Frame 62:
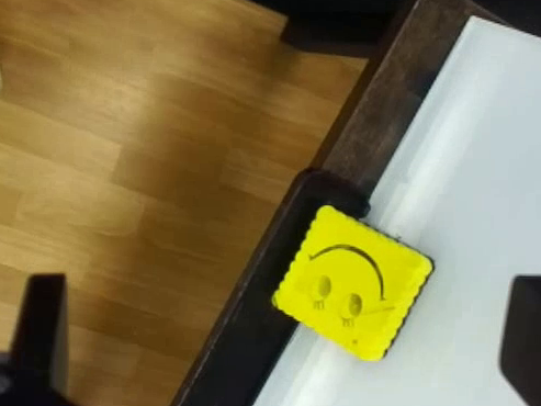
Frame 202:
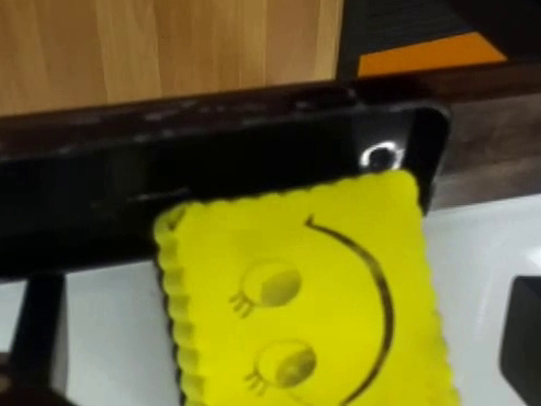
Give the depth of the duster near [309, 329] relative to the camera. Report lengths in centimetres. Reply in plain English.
It's roughly 15.6 centimetres from the lens.
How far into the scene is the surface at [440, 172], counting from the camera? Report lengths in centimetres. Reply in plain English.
Estimated at 19.6 centimetres.
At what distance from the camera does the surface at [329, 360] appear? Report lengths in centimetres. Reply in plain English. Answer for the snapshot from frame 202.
It's roughly 15.7 centimetres from the lens.
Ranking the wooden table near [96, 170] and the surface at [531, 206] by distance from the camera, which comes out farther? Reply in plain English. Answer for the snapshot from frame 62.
The wooden table near [96, 170] is more distant.
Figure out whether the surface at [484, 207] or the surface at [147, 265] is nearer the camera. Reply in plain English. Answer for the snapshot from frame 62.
The surface at [484, 207] is closer.
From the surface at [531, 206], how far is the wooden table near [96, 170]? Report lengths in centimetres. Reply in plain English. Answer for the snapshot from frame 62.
roughly 29.9 centimetres
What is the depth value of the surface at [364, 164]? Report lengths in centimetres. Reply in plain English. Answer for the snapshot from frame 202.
Approximately 17.4 centimetres.
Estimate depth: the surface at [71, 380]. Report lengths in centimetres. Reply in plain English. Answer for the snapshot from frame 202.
About 16.7 centimetres from the camera.
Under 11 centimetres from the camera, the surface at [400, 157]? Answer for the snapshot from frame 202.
No.
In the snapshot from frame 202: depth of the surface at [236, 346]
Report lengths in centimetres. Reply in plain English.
That's 15.2 centimetres.
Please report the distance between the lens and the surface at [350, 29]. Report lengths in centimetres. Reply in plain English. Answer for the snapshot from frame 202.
41.5 centimetres from the camera.
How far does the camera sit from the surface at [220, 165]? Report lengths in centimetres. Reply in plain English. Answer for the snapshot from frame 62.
It's roughly 57.0 centimetres from the lens.
